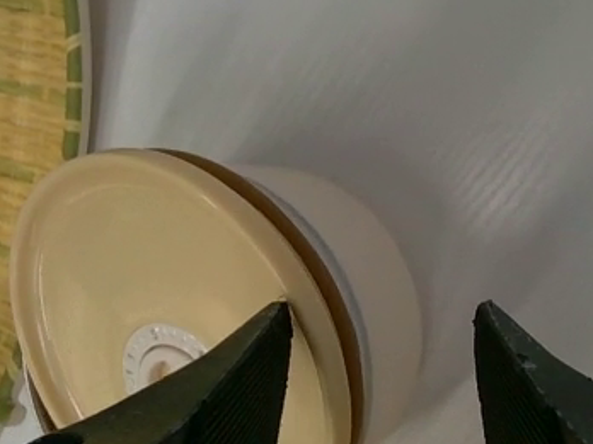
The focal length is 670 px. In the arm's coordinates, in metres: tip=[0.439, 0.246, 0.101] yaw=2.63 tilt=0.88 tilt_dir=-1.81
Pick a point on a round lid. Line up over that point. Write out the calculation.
Round lid: pixel (143, 261)
Spot straight below the gripper: (455, 274)
Gap right in the picture ≈ -0.067 m
Gap up in the picture ≈ 0.008 m
Picture right, in the arm's axes = (cos(yaw), sin(yaw)) = (cos(2.63), sin(2.63)) = (-0.872, 0.490)
Picture up, in the arm's axes = (-sin(yaw), cos(yaw)) = (-0.490, -0.872)
Move = gap right × picture right + gap up × picture up = -0.067 × (-0.872, 0.490) + 0.008 × (-0.490, -0.872) = (0.055, -0.040) m
Goal = tip + move = (0.439, 0.246) + (0.055, -0.040) = (0.494, 0.206) m
Distance to move = √(0.055² + (-0.040)²) = 0.068 m
Lined up before moving (within 0.02 m)? 0.068 ≥ 0.02, so no
